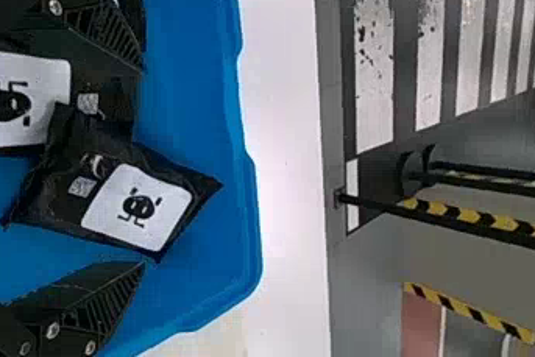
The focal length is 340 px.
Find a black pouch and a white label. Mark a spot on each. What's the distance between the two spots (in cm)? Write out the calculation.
Black pouch: pixel (106, 194), depth ≈ 24.1 cm
White label: pixel (139, 205), depth ≈ 25.8 cm
Gap in the image plane ≈ 2.0 cm
Depth gap = 25.8 - 24.1 = 1.7 cm
Straight-line distance = sqrt(gap in the image plane^2 + depth gap^2) = sqrt(2.0^2 + 1.7^2) = 2.6 cm
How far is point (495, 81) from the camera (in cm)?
344.7
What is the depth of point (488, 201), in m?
2.181
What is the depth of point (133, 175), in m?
0.245
